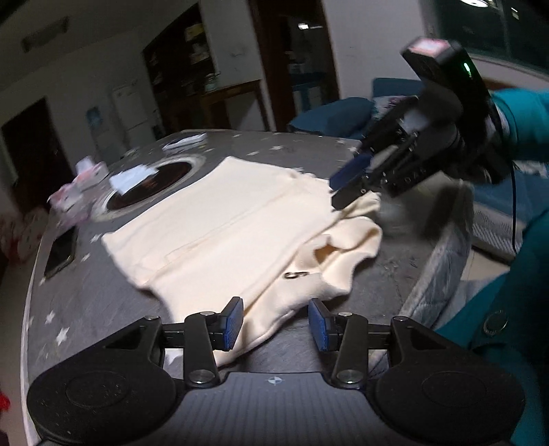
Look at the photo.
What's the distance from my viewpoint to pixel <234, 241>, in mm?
Maybe 269 mm.
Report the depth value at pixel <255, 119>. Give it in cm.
It's about 276.2 cm away.
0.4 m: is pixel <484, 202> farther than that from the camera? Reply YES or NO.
YES
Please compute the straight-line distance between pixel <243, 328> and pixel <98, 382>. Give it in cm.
13.8 cm or so.
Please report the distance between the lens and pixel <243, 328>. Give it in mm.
Pixel <243, 328> sits about 179 mm away.
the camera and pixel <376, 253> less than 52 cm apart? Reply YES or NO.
YES
